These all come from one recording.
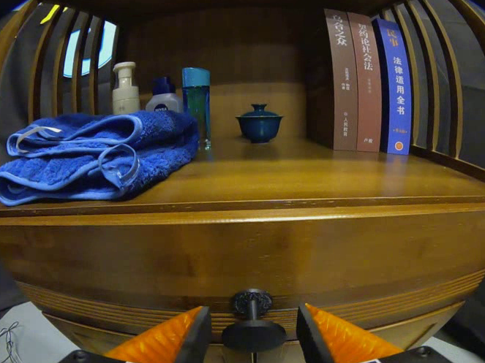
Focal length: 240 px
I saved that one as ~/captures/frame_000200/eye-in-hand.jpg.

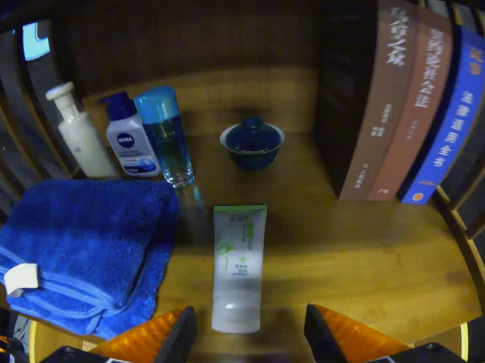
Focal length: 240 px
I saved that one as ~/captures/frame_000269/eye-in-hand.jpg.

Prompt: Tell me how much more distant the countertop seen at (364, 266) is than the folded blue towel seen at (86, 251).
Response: around 3.4 centimetres

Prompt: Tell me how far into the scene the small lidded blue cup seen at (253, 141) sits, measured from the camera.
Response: around 26.3 centimetres

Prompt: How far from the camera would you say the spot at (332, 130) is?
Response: around 26.6 centimetres

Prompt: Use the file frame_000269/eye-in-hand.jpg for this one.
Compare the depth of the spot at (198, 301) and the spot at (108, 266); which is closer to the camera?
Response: the spot at (108, 266)

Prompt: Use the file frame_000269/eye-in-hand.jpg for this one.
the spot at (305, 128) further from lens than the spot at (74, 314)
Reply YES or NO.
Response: YES

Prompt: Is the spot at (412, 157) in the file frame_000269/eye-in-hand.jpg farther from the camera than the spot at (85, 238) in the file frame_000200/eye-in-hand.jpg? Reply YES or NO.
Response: YES

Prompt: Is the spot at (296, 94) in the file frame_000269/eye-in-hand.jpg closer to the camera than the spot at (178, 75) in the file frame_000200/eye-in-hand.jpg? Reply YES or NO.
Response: YES

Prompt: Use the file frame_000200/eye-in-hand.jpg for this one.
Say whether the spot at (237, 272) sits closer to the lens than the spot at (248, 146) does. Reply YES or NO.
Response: YES

